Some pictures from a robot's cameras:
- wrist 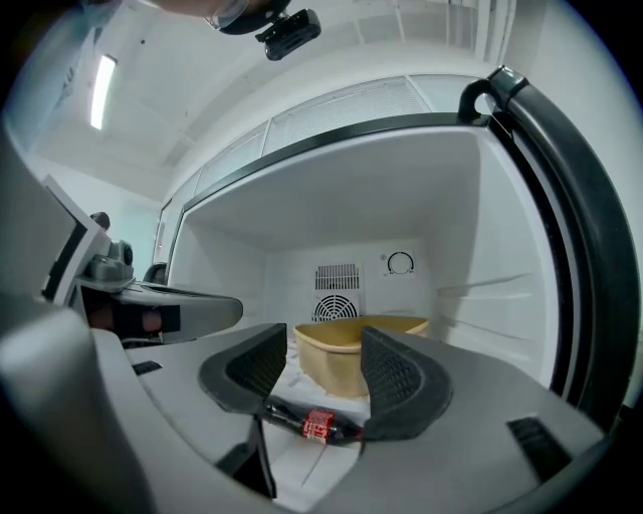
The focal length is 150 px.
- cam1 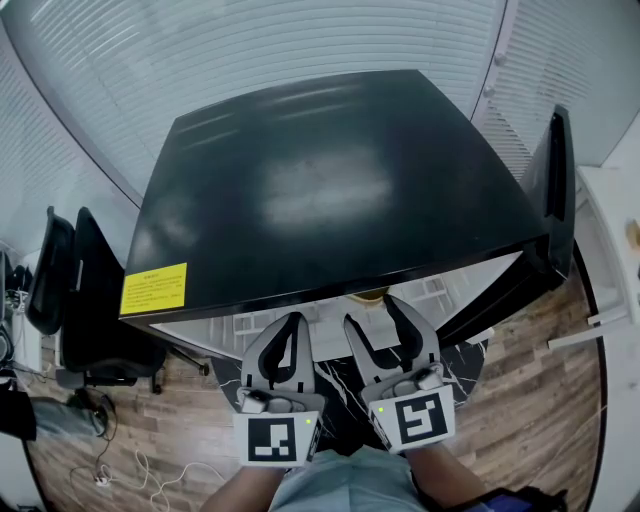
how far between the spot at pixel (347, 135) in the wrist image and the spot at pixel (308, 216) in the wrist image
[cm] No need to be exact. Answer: Roughly 11 centimetres.
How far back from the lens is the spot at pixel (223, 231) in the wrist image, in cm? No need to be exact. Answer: Roughly 24 centimetres.
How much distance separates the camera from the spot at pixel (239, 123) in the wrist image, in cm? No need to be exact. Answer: Roughly 127 centimetres.
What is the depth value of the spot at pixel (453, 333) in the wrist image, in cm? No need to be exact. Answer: Roughly 15 centimetres.
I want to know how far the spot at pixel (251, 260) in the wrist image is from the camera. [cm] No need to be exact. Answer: Roughly 31 centimetres.
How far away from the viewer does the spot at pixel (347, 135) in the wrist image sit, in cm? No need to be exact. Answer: Roughly 10 centimetres.
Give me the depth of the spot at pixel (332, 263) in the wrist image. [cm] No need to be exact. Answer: Roughly 30 centimetres.
